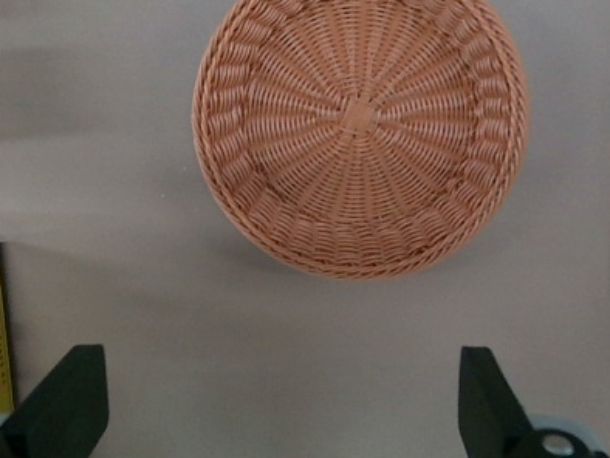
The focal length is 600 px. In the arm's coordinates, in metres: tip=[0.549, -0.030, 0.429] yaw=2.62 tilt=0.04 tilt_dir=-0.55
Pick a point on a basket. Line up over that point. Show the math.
Basket: pixel (361, 93)
Spot straight below the gripper: (333, 145)
Gap right in the picture ≈ 0.028 m
Gap up in the picture ≈ 0.050 m
Picture right, in the arm's axes = (cos(yaw), sin(yaw)) = (cos(2.62), sin(2.62)) = (-0.867, 0.498)
Picture up, in the arm's axes = (-sin(yaw), cos(yaw)) = (-0.498, -0.867)
Move = gap right · picture right + gap up · picture up = 0.028 · (-0.867, 0.498) + 0.050 · (-0.498, -0.867) = (-0.049, -0.029) m
Target = tip + move = (0.549, -0.030) + (-0.049, -0.029) = (0.500, -0.059) m
Length of the move = √((-0.049)² + (-0.029)²) = 0.057 m
Lined up before moving (within 0.02 m)? 0.057 ≥ 0.02, so no
